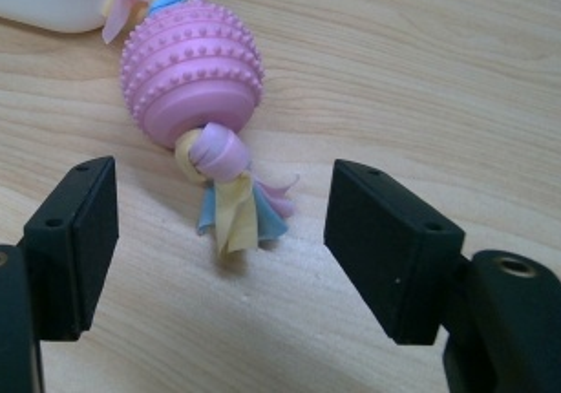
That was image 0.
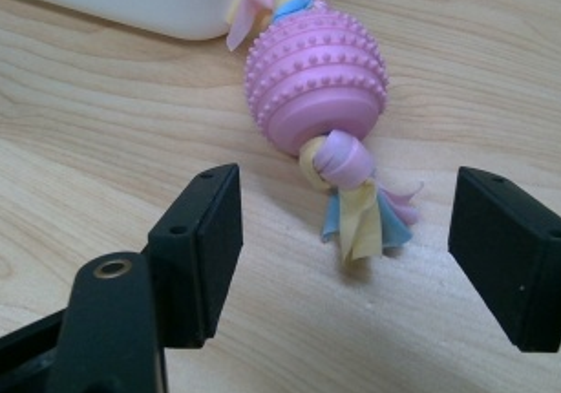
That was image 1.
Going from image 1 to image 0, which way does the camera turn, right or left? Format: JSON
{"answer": "right"}
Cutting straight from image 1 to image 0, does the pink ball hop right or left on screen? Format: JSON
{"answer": "left"}
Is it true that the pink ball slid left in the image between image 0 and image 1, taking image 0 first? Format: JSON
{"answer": "no"}
